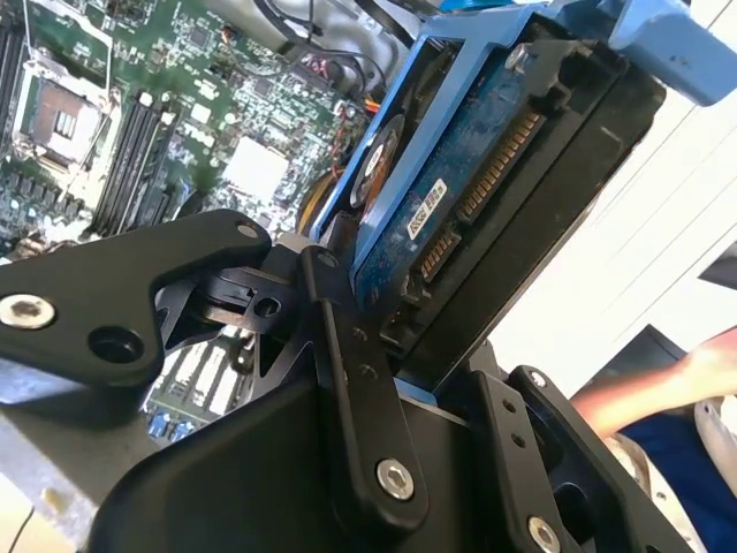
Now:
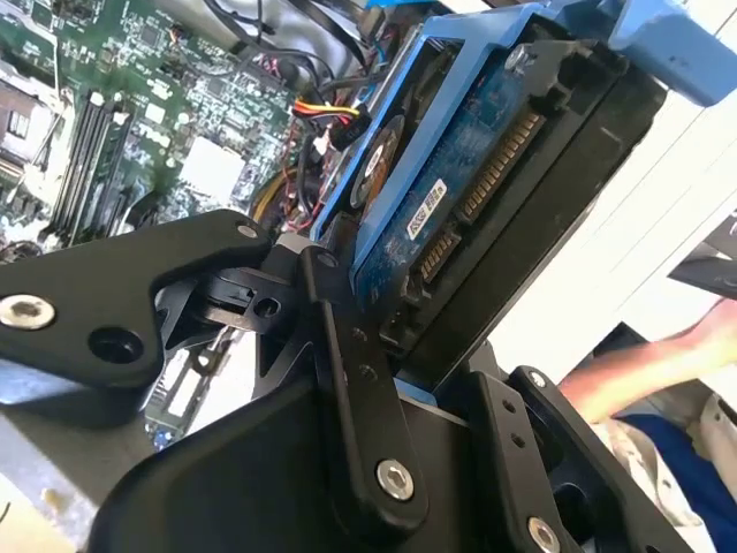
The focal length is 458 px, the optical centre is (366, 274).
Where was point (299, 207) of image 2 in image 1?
hidden
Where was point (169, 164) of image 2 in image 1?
[213, 163]
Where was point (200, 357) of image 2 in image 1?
[239, 357]
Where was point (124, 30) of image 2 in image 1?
[175, 31]
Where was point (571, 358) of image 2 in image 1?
[603, 360]
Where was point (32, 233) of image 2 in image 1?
[74, 232]
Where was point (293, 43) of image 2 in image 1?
[339, 44]
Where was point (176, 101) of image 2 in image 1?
[223, 102]
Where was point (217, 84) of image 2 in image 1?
[264, 85]
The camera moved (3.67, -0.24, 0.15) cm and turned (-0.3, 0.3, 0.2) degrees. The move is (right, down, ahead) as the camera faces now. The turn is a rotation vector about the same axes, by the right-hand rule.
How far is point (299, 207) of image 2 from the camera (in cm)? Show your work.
Same point in image 1: hidden, so can't triangulate
Depth ≈ 34.8 cm
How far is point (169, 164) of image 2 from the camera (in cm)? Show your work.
Same point in image 1: (213, 163)
Lens distortion: small
Corrected for the turn = (213, 163) rotated by (0.3, -0.3, -0.2) degrees = (210, 161)
Disparity in x = 210 − 169 = 41 px
Pixels from centre = 210 − 366 = -156 px
Depth = (focal length × move right − pixels from centre × move ahead) ÷ disparity = (458 × 3.67 − (-156) × 0.15) ÷ 41 = (1680.86 − (-23.4)) ÷ 41 = 1704.26 ÷ 41 = 41.6 cm
